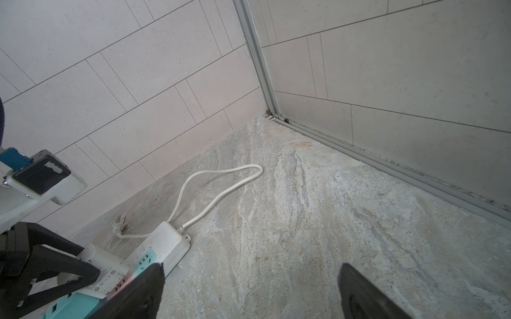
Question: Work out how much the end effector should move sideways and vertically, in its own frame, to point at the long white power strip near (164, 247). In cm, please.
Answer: left 14.2 cm and down 15.5 cm

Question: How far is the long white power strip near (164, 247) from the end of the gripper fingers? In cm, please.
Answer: 25.8 cm

